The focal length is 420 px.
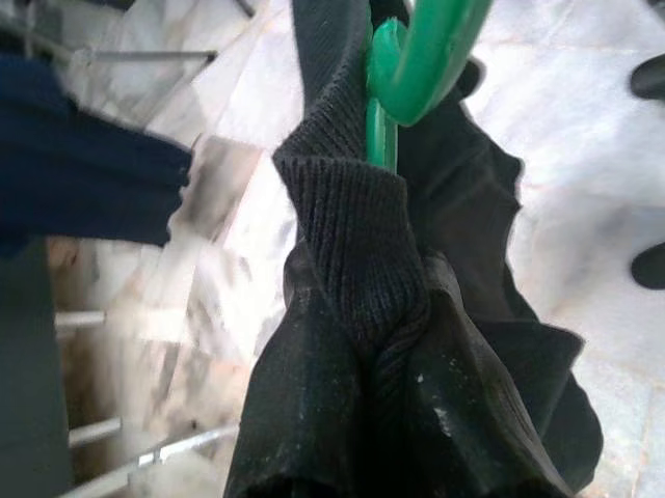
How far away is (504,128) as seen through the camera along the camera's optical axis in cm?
77.1

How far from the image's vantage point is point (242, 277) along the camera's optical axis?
109.4cm

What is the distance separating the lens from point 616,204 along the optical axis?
0.658m

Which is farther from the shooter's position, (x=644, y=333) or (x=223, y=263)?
(x=223, y=263)

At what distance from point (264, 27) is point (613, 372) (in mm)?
1099

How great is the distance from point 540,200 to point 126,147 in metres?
0.871

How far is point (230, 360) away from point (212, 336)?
0.294 ft

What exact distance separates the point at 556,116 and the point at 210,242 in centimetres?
88.1

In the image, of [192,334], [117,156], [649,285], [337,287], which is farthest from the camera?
[192,334]

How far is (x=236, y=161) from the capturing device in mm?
1128

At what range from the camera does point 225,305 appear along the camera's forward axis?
1.123 meters

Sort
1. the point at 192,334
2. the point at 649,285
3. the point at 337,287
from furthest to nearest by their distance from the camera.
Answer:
the point at 192,334 → the point at 649,285 → the point at 337,287

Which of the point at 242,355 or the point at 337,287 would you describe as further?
the point at 242,355

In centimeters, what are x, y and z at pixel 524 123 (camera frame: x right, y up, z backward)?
(34.1, 22.7, -74.6)

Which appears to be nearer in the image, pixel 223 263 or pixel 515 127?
pixel 515 127

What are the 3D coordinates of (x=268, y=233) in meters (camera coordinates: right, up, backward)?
(-0.162, 0.042, -1.054)

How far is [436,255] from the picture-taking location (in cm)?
8.2

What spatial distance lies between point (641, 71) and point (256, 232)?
0.832 m

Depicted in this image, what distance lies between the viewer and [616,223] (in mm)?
657

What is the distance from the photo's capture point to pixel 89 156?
887 millimetres

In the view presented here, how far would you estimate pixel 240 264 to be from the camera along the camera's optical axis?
110.2 centimetres

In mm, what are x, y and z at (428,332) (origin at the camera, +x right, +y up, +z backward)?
(14, -12, -60)

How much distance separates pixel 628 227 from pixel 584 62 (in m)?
0.287
